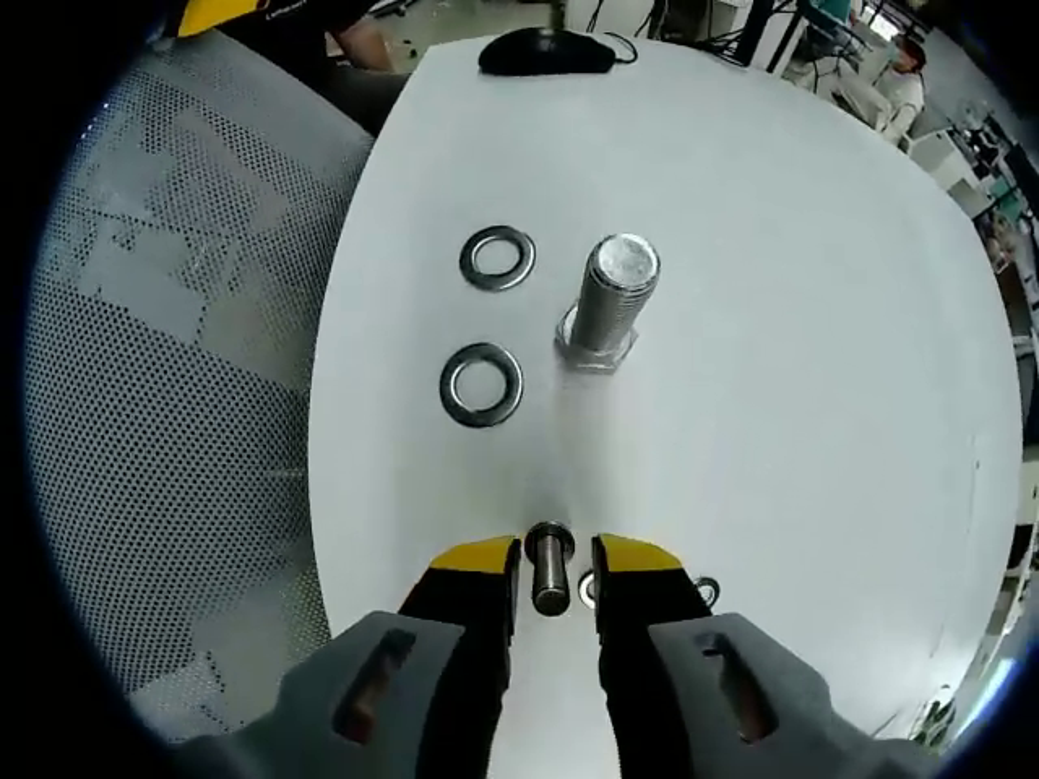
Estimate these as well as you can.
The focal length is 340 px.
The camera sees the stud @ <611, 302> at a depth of 9 cm.
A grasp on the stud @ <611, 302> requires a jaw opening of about 2 cm.
